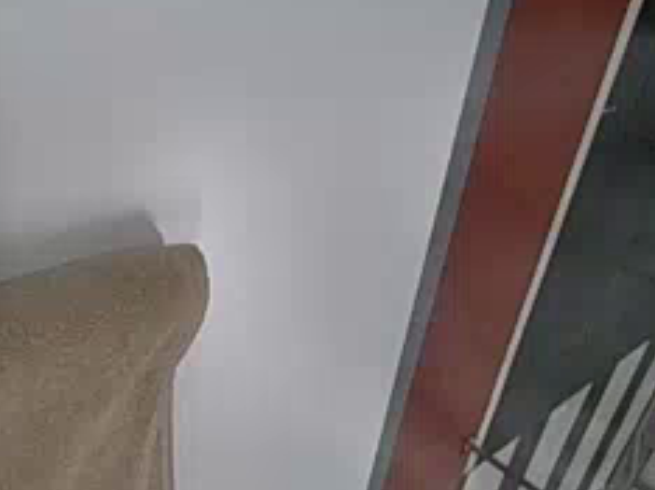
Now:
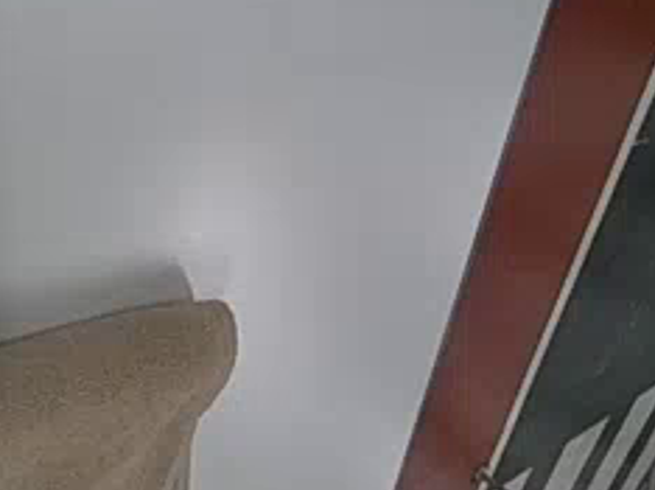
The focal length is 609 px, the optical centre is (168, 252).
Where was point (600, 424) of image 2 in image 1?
[583, 390]
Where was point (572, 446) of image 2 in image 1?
[557, 414]
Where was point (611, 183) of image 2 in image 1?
[583, 151]
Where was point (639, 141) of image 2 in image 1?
[608, 109]
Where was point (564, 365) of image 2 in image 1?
[545, 334]
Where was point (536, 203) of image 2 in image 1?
[510, 173]
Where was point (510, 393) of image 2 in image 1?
[495, 364]
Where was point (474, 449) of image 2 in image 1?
[462, 421]
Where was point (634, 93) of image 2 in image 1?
[600, 62]
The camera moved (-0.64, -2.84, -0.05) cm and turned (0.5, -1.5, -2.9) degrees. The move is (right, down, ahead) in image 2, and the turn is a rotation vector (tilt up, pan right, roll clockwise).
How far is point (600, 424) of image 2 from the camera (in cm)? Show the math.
Match in image 1: (583, 390)
Lens distortion: small
Corrected for the turn = (583, 390) rotated by (-0.5, 1.5, 2.9) degrees = (600, 420)
Disparity in y = 420 - 424 = -4 px, too small to triangulate
Estimated depth ≈ 407.1 cm
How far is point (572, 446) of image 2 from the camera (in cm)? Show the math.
Match in image 1: (557, 414)
Lens distortion: small
Corrected for the turn = (557, 414) rotated by (-0.5, 1.5, 2.9) degrees = (572, 443)
Disparity in y = 443 - 446 = -3 px, too small to triangulate
Estimated depth ≈ 393.5 cm
